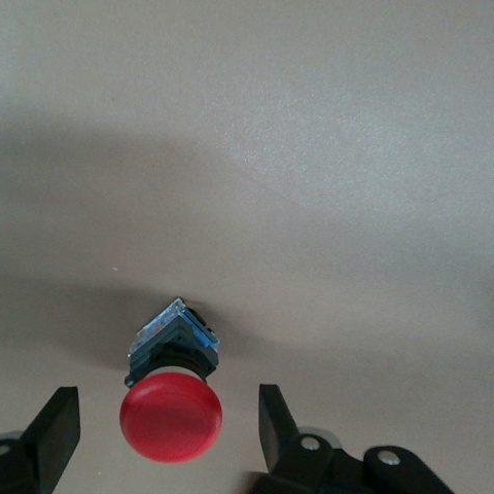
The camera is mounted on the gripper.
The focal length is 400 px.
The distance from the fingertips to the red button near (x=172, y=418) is 19 millimetres.
